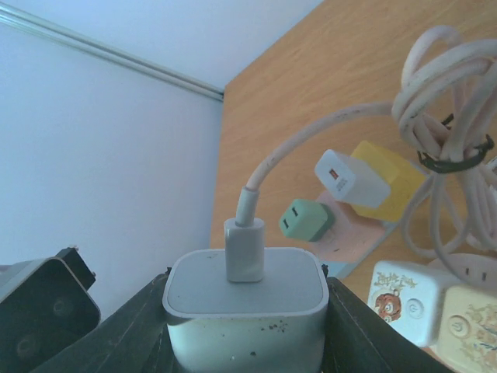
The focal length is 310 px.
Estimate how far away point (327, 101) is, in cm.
49.6
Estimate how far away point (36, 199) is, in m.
0.619
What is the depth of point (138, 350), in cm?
6.4
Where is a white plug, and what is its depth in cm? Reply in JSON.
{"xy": [347, 176], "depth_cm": 26.0}
